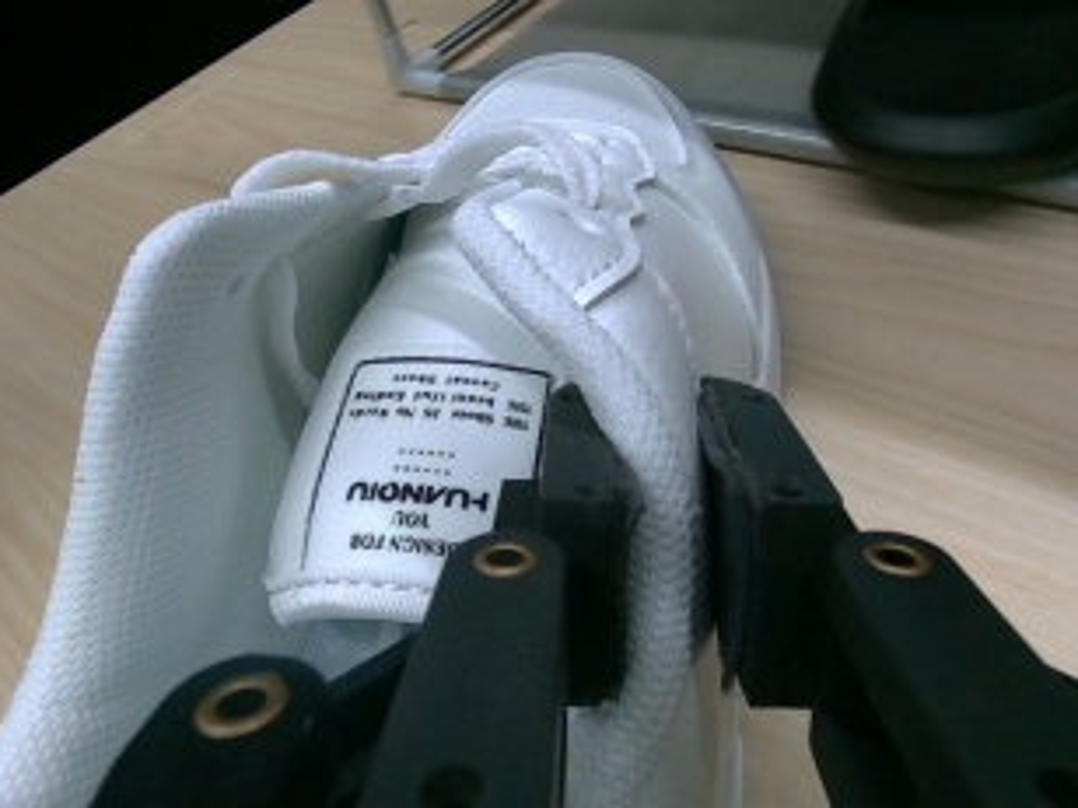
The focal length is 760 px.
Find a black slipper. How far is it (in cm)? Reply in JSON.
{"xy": [988, 64], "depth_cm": 21.9}
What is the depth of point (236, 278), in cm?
9.3
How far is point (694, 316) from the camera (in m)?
0.157
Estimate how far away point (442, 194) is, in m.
0.133
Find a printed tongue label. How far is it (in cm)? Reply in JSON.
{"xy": [435, 431], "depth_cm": 9.6}
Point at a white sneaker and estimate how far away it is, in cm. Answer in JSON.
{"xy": [554, 225], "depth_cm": 12.8}
